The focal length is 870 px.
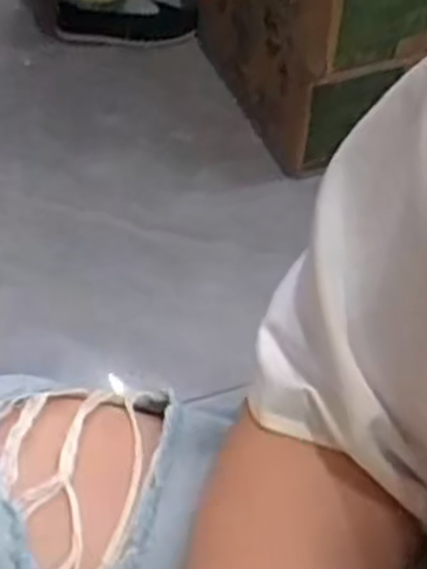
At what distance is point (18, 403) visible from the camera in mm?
443

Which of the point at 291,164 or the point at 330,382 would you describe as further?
the point at 291,164

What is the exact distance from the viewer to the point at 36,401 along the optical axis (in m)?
0.448

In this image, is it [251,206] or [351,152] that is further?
[251,206]

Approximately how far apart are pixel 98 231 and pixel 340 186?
93.5 centimetres

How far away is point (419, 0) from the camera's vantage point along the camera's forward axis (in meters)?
1.100

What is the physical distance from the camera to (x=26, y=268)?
1256 millimetres

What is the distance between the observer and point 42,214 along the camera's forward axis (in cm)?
130.4

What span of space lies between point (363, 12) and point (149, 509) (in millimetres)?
803

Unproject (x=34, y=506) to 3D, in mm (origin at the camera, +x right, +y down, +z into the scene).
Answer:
(-84, 103, 416)

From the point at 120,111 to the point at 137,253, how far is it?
21.14 inches

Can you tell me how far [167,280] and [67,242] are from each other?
0.549 ft

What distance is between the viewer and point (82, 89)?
169.7 centimetres

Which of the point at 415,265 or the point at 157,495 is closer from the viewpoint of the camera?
the point at 415,265

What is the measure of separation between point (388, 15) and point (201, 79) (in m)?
0.642

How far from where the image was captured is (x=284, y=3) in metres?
1.175

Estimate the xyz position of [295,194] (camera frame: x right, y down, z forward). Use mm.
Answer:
(126, -140, 1354)

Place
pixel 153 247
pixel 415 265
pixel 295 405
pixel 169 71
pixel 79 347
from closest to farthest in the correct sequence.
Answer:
pixel 415 265 < pixel 295 405 < pixel 79 347 < pixel 153 247 < pixel 169 71

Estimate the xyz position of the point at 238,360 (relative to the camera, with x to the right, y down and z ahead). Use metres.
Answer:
(0.030, 0.096, 1.146)

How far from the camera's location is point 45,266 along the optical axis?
1259 mm

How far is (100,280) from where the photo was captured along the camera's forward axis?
1211 mm

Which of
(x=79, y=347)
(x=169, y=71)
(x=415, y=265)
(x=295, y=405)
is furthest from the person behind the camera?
(x=169, y=71)

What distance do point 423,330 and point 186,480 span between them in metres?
0.166
